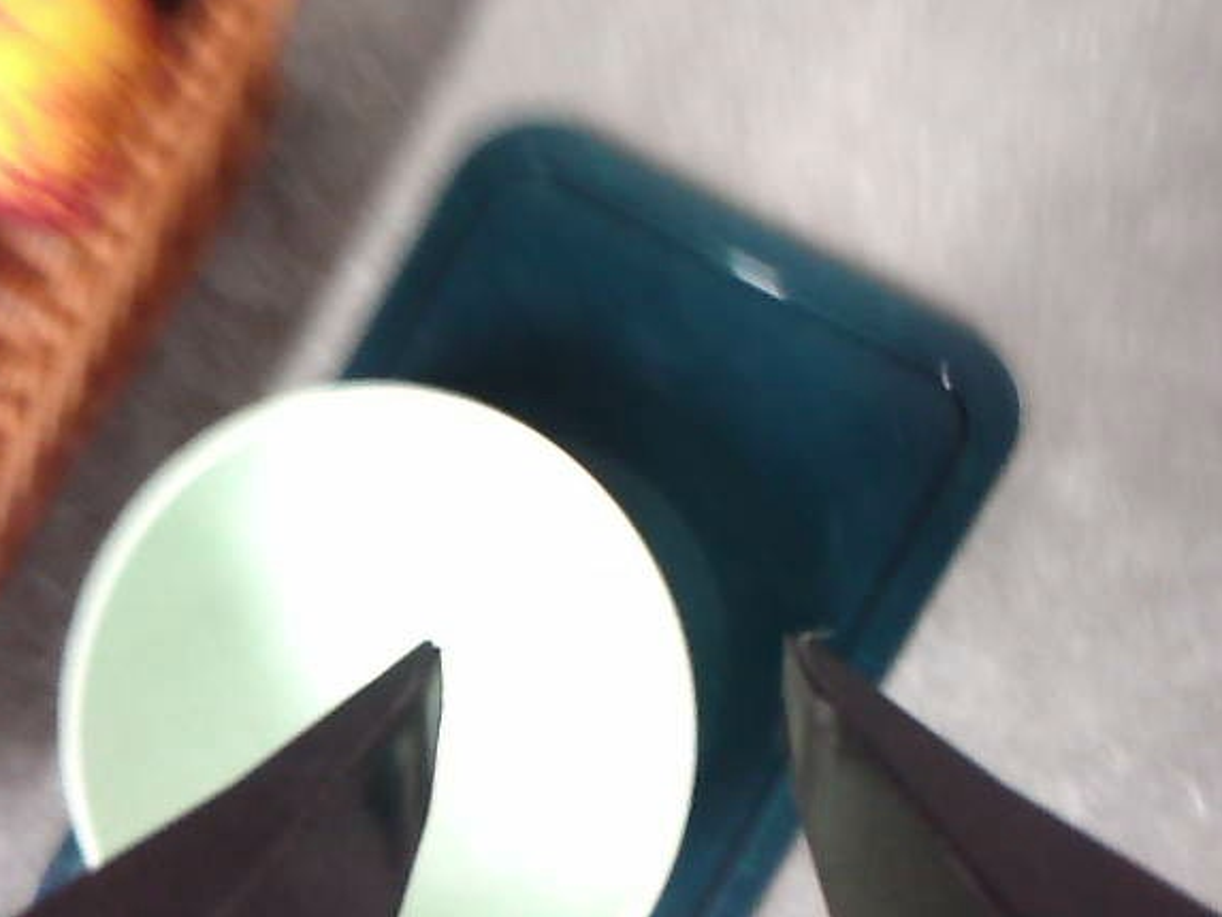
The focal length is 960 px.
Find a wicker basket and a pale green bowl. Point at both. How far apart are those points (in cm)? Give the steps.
Wicker basket: at (47, 318), depth ≈ 20.7 cm
Pale green bowl: at (346, 525), depth ≈ 23.0 cm
Difference across the image ≈ 7.3 cm
Depth difference = 23.0 - 20.7 = 2.3 cm
Distance = √(difference across the image² + depth difference²) = √(7.3² + 2.3²) = 7.7 cm
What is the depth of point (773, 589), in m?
0.24
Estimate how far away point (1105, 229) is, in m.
0.24
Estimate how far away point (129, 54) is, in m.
0.23
